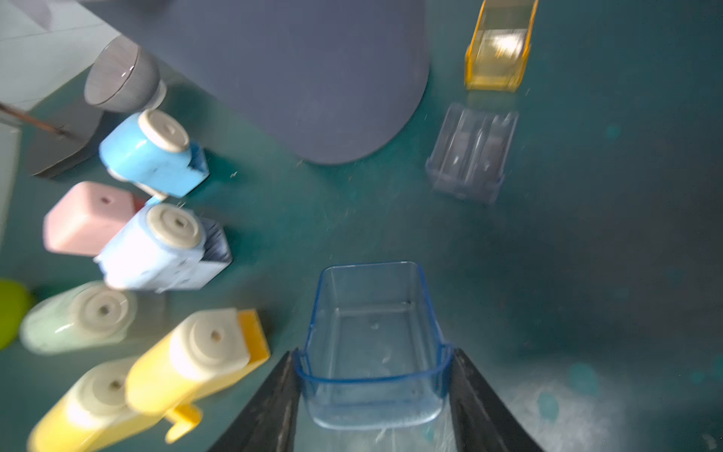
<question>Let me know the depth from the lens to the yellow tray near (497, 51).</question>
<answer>That's 22.3cm.</answer>
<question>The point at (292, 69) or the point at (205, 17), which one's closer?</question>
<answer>the point at (205, 17)</answer>
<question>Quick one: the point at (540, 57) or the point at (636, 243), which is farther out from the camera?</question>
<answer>The point at (540, 57) sits farther back.</answer>
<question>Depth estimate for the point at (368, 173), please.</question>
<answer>It's about 25.4cm away.</answer>
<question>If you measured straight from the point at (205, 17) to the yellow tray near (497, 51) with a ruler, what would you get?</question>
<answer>My estimate is 22.2cm.</answer>
